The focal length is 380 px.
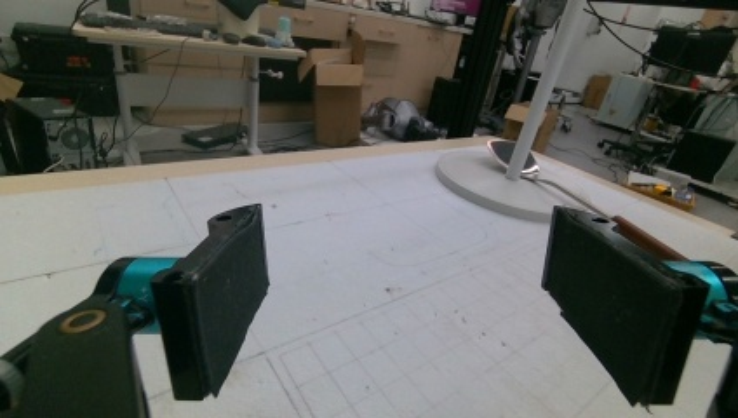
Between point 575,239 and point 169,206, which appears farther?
point 169,206

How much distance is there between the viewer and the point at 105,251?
280mm

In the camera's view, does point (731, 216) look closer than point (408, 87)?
Yes

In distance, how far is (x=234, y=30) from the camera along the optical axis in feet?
5.109

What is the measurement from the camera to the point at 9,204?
315 millimetres

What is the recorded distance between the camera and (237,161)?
46.8 cm

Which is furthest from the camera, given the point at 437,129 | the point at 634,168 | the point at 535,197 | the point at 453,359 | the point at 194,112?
the point at 634,168

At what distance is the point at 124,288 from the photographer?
0.246 feet

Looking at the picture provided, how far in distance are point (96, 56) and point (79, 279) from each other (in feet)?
7.829

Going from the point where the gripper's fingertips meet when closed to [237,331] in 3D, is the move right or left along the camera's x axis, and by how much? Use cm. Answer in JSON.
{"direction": "left", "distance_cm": 3.8}

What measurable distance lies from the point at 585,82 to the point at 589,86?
74 mm

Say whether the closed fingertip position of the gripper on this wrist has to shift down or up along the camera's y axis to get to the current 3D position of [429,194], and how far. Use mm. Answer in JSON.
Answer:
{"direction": "up", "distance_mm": 25}

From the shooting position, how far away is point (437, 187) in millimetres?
488

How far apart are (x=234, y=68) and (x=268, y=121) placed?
0.549 meters

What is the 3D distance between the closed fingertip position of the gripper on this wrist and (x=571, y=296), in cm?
4.7

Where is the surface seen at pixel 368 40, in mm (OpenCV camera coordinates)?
(-9, -1260, 2828)

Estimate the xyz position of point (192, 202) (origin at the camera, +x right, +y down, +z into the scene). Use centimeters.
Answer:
(-17.0, -0.6, 36.1)

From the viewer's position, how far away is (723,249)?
1.479ft

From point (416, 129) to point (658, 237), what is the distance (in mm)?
2200

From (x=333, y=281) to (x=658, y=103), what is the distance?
4304mm

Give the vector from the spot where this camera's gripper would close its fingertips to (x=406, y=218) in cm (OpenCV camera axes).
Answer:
(2.9, 0.3, 28.4)

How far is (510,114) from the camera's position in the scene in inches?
115.59

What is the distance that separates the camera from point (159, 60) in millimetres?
1973

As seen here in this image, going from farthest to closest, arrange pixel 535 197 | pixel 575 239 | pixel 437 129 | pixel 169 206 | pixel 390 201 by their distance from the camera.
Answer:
pixel 437 129 > pixel 535 197 > pixel 390 201 > pixel 169 206 > pixel 575 239

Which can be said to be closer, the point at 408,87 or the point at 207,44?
the point at 207,44

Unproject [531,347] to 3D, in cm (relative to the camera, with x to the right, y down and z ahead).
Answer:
(11.2, 9.5, 25.9)

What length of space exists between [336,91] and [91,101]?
53.34 inches
